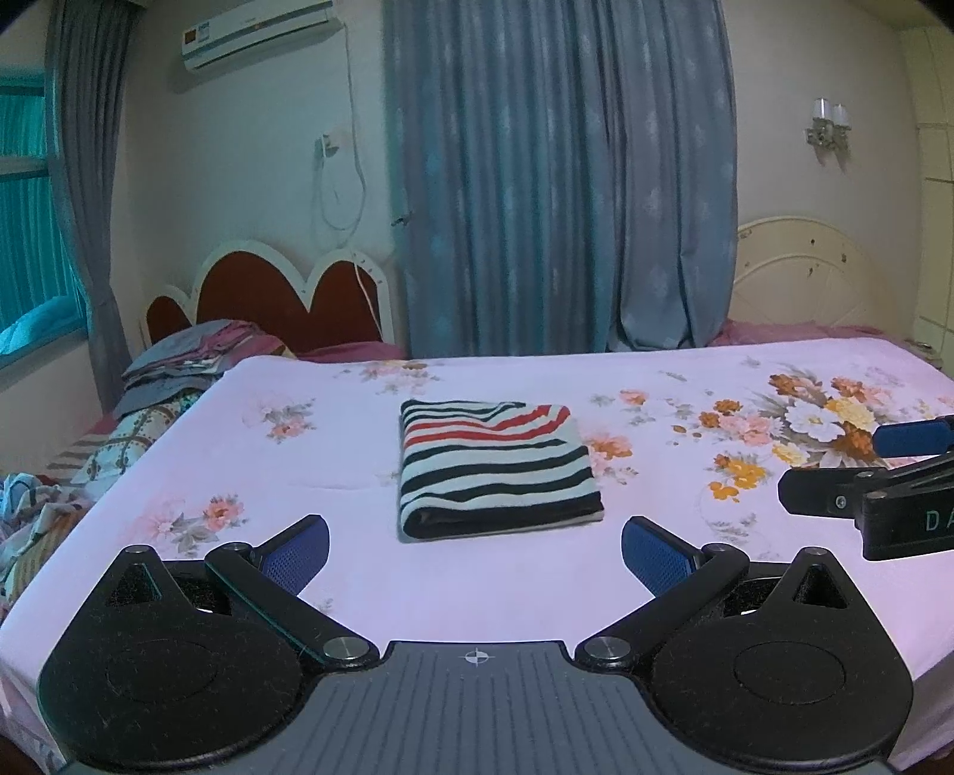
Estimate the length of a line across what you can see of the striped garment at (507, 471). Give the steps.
True size ≈ 22.4 cm
Edges: (399, 471), (591, 471)
Size in the image = 591 - 399 = 192 px
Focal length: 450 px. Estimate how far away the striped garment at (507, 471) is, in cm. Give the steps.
Distance from the camera = focal length * true size / size in the image = 450 * 22.4 / 192 = 52.5 cm
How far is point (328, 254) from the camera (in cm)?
184.0
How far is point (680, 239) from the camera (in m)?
1.729
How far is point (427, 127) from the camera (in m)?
1.579
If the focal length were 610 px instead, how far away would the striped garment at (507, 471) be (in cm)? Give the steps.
Distance from the camera = focal length * true size / size in the image = 610 * 22.4 / 192 = 71.2 cm
